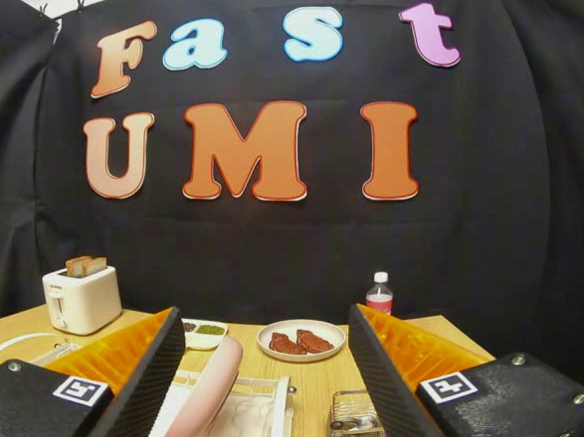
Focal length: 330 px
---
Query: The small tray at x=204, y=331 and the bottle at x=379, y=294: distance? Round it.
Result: 41 centimetres.
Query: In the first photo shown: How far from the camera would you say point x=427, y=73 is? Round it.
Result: 82 centimetres.
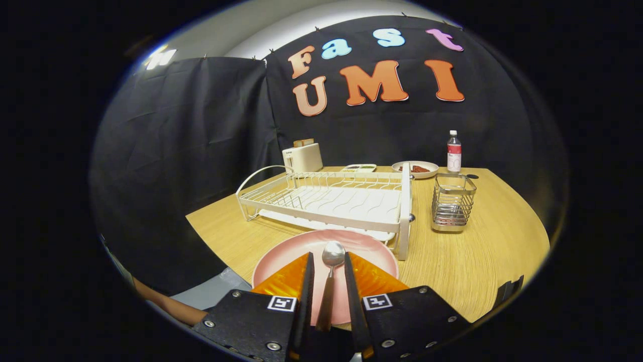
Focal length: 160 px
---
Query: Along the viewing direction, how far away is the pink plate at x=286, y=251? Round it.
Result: 24 centimetres.
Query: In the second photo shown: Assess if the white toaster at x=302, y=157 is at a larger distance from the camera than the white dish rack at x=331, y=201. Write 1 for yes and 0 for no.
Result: 1
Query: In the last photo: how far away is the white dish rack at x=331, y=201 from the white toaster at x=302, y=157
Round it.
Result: 35 centimetres.
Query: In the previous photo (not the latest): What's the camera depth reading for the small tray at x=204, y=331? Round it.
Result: 72 centimetres.
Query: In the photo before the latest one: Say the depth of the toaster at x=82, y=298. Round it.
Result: 58 centimetres.
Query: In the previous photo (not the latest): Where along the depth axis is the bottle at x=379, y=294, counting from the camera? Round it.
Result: 67 centimetres.
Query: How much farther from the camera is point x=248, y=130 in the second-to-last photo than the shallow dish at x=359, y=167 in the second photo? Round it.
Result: 13 centimetres.
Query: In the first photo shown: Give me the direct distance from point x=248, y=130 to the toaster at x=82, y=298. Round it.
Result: 66 centimetres.
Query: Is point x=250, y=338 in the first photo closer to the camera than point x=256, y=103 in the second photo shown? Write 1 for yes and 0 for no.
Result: 1
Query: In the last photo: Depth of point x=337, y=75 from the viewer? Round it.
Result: 77 centimetres.
